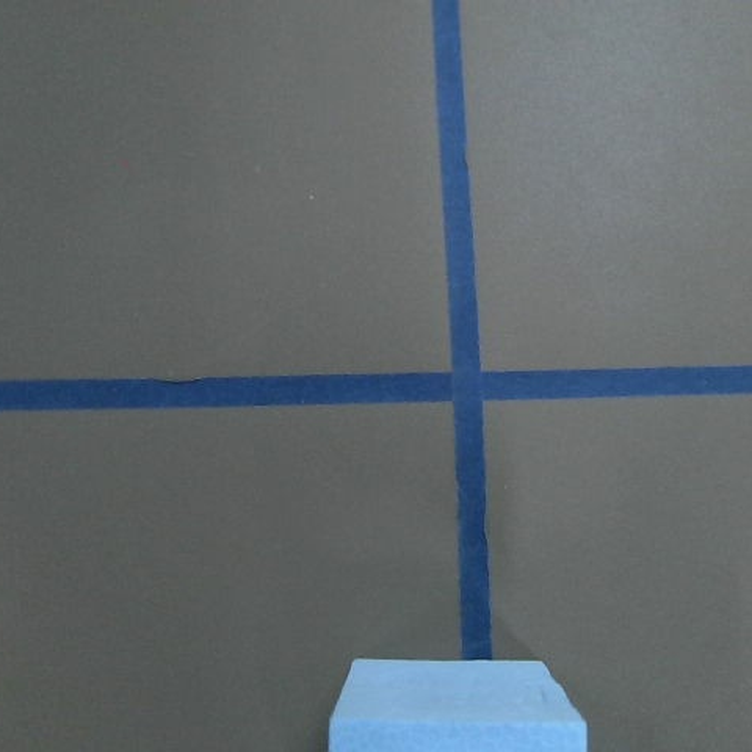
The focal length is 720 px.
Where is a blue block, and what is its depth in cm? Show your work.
Position in the image: (400, 705)
Edge pixels: (337, 705), (571, 705)
Size in the image = 571 − 337 = 234 px
Real size ≈ 5.8 cm
Distance = focal length × real size / size in the image = 720 × 5.8 / 234 = 17.8 cm
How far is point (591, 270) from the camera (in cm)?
24.9
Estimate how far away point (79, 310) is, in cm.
23.7
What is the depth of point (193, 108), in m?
0.248
